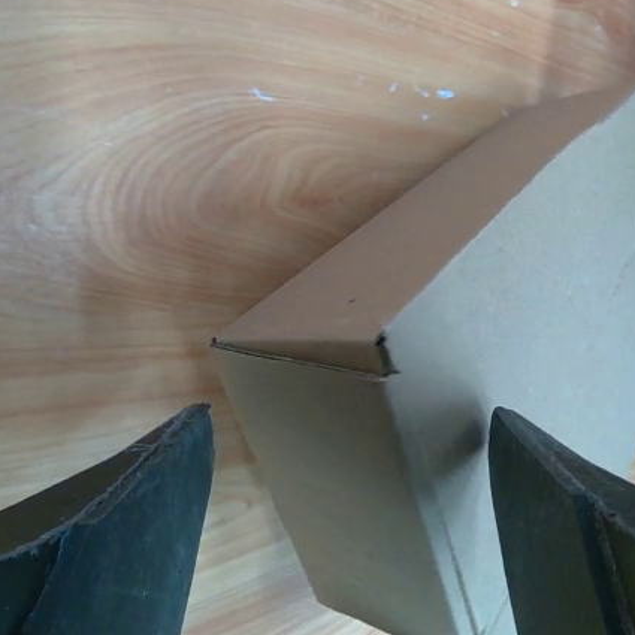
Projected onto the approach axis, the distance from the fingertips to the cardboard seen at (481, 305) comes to 2.0 cm.
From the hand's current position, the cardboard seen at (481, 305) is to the right.
